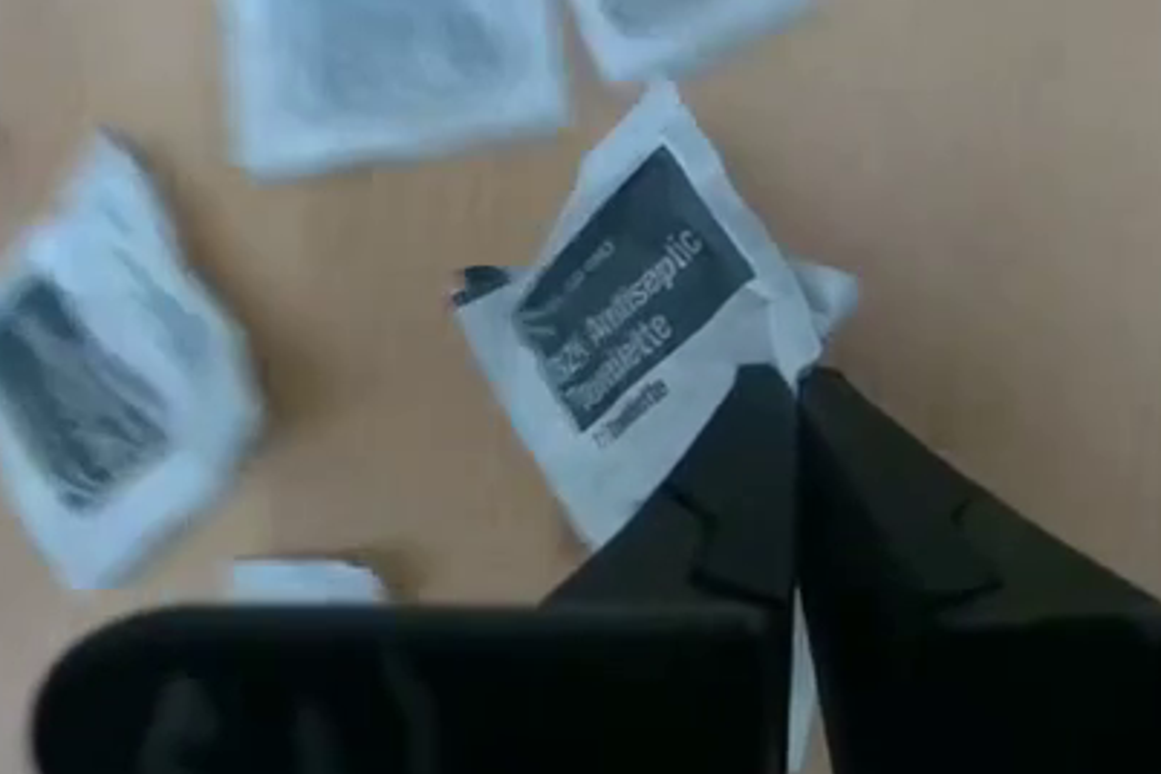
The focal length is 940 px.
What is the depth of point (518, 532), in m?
0.129
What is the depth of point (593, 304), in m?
0.125
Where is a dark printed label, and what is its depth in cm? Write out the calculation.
Position in the image: (648, 272)
Endpoints: (540, 361), (709, 211)
Size in the image = √((709 − 540)² + (361 − 211)²) = 226 px
Physical size ≈ 3.1 cm
Depth = focal length × physical size / size in the image = 940 × 3.1 / 226 = 12.9 cm
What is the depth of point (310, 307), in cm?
13.7
